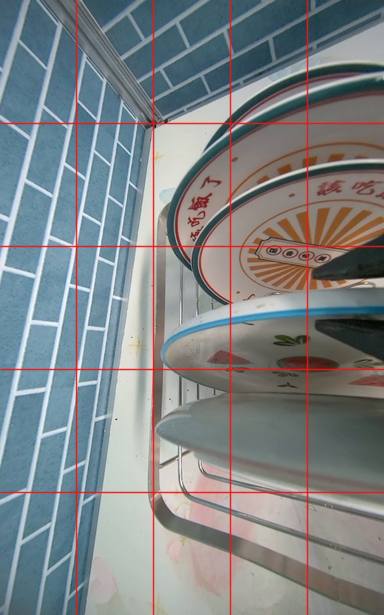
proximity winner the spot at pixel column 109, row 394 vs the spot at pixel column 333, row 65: spot at pixel column 333, row 65
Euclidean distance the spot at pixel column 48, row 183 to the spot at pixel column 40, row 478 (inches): 16.6
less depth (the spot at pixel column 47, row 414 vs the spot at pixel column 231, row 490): spot at pixel column 231, row 490
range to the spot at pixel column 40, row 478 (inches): 11.8
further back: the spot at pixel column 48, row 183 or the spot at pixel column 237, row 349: spot at pixel column 48, row 183
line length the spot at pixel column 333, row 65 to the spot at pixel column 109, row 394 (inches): 18.1
